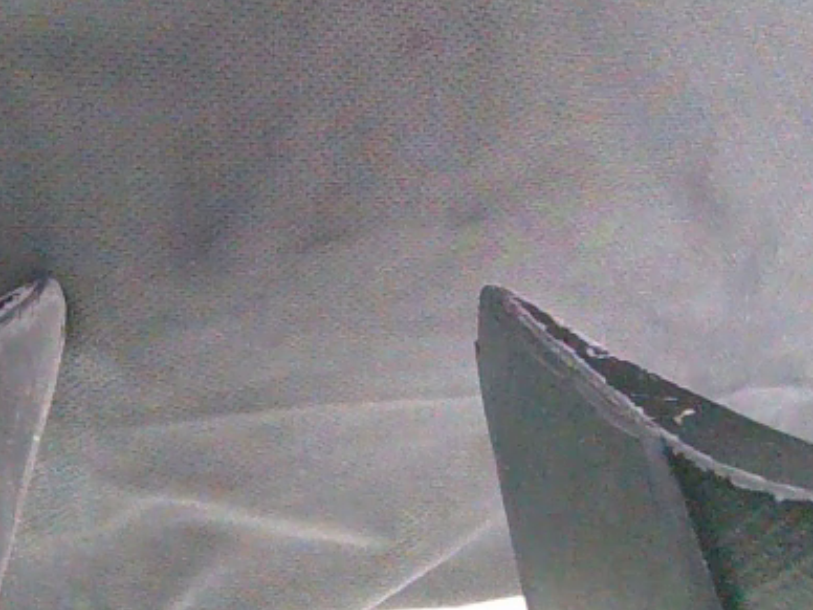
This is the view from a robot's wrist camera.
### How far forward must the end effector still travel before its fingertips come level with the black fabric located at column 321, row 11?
Approx. 3 cm.

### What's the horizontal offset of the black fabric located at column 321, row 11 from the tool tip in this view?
Right 1 cm.

